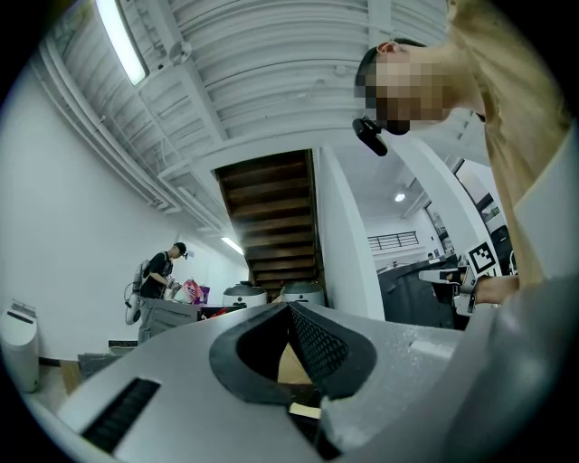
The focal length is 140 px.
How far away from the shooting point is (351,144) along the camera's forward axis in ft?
4.427

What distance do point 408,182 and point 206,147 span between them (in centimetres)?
626.6

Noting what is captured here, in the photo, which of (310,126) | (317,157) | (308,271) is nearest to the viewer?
(310,126)

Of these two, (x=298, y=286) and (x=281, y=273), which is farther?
(x=281, y=273)

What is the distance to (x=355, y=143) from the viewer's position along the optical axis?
1.338 meters

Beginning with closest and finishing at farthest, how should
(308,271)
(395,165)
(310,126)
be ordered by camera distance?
(310,126)
(308,271)
(395,165)

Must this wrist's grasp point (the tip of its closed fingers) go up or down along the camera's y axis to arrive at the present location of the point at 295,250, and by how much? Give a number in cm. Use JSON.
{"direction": "down", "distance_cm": 25.9}

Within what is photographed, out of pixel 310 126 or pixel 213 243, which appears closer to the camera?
pixel 310 126

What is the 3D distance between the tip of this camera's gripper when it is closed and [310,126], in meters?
1.596

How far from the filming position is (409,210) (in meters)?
5.446

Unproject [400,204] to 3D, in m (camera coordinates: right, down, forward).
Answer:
(5.236, -1.297, 5.387)

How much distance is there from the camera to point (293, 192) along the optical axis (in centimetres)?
186.8

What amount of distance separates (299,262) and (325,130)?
2.078 metres

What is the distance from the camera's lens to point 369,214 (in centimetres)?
599.0

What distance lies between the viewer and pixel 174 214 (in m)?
2.310

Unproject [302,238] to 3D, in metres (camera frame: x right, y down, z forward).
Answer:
(0.206, 0.099, 2.168)

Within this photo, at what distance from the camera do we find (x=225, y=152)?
1380 millimetres

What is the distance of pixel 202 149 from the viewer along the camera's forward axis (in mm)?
1365

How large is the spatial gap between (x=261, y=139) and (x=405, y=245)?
829.8 cm

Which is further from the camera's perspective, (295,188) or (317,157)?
(295,188)

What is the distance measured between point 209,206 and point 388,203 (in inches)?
261.26

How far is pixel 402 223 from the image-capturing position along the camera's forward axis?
6395 millimetres

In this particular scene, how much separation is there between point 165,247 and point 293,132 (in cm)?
281.9

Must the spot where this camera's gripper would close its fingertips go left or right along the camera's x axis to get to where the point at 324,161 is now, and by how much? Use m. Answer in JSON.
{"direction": "right", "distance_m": 0.379}

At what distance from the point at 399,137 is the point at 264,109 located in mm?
1552

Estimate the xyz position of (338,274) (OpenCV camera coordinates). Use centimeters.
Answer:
(53.1, 46.0, 139.8)

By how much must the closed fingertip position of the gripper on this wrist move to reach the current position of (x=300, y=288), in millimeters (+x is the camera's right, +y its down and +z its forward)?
(122, 613, 1417)
